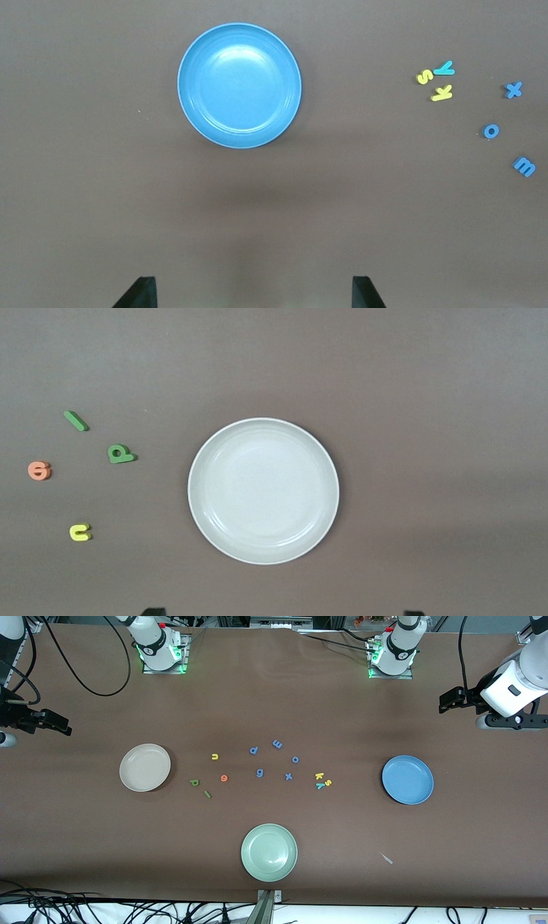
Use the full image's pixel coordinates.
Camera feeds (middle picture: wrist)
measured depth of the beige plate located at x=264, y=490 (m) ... 0.545
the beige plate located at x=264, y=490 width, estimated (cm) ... 20.0
